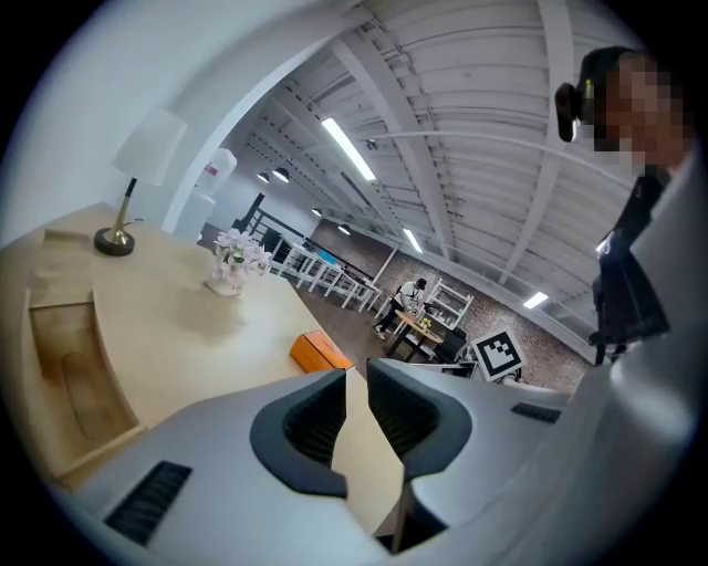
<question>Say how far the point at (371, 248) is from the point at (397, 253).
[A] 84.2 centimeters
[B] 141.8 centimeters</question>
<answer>A</answer>
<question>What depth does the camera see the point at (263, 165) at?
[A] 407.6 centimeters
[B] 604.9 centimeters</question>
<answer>A</answer>
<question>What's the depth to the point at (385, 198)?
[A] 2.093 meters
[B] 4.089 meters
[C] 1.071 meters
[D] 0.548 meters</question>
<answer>B</answer>
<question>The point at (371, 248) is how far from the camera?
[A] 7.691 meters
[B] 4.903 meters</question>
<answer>B</answer>
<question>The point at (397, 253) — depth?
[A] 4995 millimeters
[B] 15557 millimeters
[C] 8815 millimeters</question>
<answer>A</answer>
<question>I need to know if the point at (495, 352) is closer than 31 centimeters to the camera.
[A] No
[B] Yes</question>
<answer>B</answer>
